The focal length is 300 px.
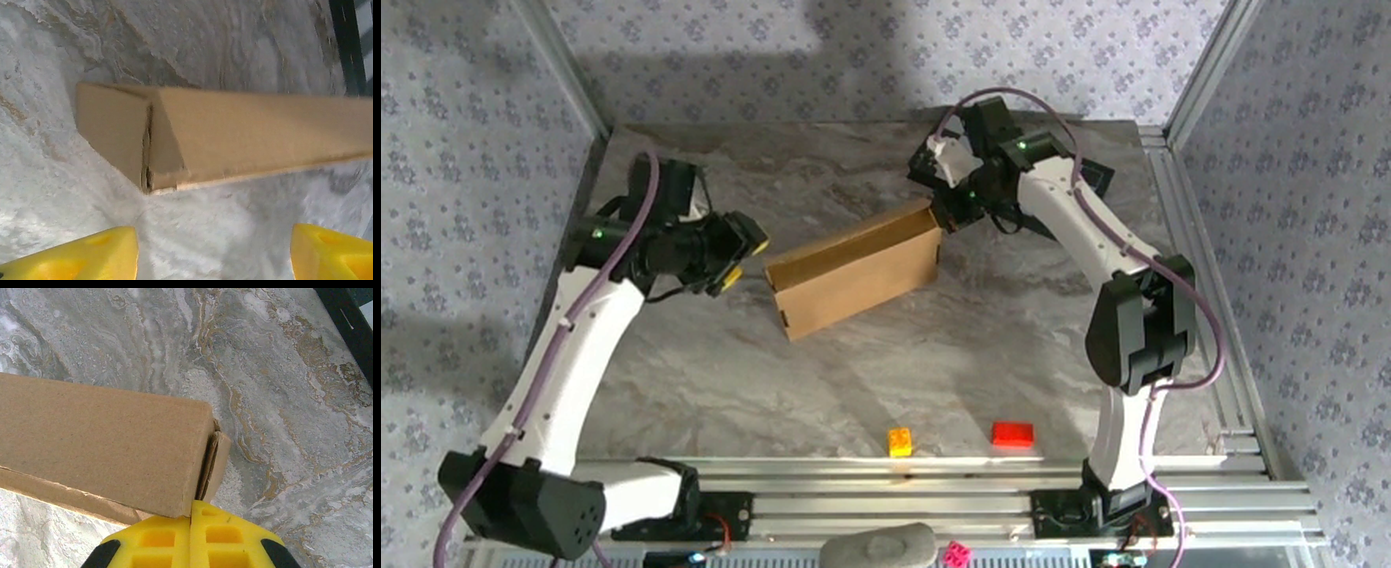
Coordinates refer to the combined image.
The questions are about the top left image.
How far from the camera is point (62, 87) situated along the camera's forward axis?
0.935 ft

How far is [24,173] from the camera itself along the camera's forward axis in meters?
0.287

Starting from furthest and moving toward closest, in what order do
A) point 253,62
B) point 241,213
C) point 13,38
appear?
point 241,213, point 253,62, point 13,38

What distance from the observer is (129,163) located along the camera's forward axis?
0.624 ft

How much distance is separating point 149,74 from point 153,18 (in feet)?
0.188

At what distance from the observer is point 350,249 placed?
0.070 m

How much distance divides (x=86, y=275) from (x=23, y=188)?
26.0 centimetres

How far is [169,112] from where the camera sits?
0.158 m

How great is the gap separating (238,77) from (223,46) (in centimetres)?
4.7

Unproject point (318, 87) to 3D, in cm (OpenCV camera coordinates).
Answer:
(21.6, -8.6, 47.8)

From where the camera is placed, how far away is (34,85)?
0.273 m

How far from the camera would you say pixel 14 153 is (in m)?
0.279

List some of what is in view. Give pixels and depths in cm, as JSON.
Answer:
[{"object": "box", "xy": [264, 132], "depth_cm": 18.6}]

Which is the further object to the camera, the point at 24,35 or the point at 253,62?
the point at 253,62

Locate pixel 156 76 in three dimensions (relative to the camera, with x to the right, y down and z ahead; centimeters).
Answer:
(-3.2, -6.9, 33.0)

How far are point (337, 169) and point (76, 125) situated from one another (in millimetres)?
482

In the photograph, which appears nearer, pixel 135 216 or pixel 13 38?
pixel 13 38

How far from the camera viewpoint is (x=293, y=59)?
1.419 ft
